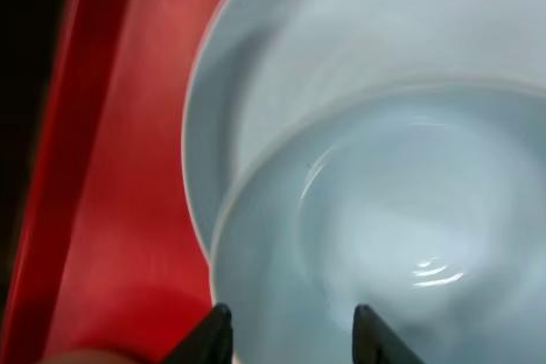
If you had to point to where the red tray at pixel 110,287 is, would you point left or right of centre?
Left.

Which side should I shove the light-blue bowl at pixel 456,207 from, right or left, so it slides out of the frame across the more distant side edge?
Right.

